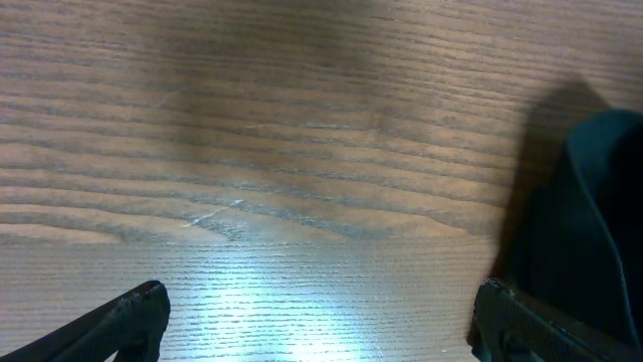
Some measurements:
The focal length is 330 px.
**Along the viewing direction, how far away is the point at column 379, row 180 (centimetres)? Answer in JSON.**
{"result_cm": 21.3}

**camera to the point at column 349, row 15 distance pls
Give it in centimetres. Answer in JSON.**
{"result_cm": 20.2}

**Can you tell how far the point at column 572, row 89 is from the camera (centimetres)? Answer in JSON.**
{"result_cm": 23.6}

